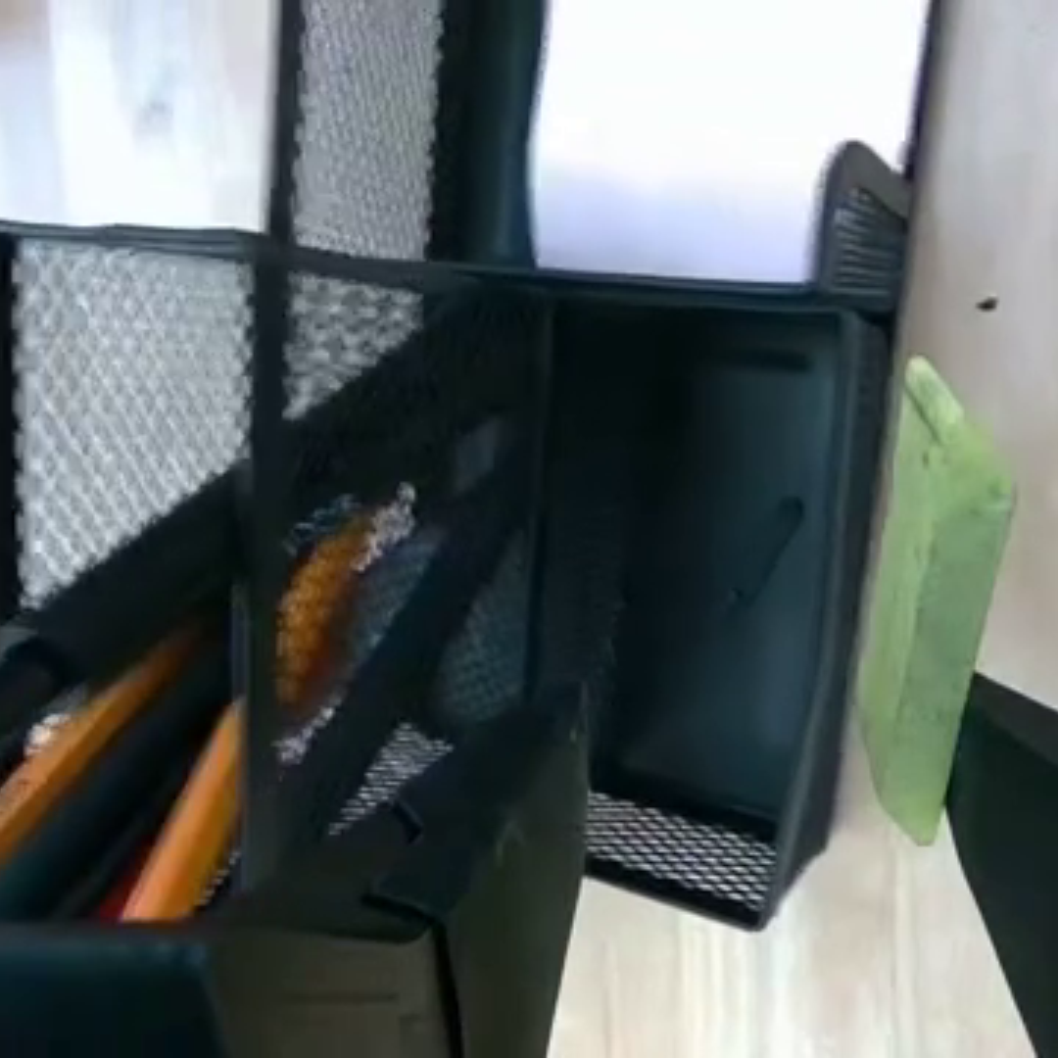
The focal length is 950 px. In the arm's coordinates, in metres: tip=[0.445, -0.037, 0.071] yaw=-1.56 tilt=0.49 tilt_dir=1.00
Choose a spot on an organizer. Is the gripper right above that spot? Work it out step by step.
Organizer: at (130, 383)
Where the gripper would land: (884, 608)
Offset right in the picture ≈ -0.078 m
Offset up in the picture ≈ 0.039 m
Picture right, in the arm's axes = (cos(yaw), sin(yaw)) = (cos(-1.56), sin(-1.56)) = (0.011, -1.000)
Picture up, in the arm's axes = (-sin(yaw), cos(yaw)) = (1.000, 0.011)
Move = offset right × picture right + offset up × picture up = -0.078 × (0.011, -1.000) + 0.039 × (1.000, 0.011) = (0.038, 0.078) m
Target = tip + move = (0.445, -0.037) + (0.038, 0.078) = (0.483, 0.041) m
Distance to move = √(0.038² + 0.078²) = 0.087 m
Lined up (within 0.02 m)? 0.087 ≥ 0.02, so no
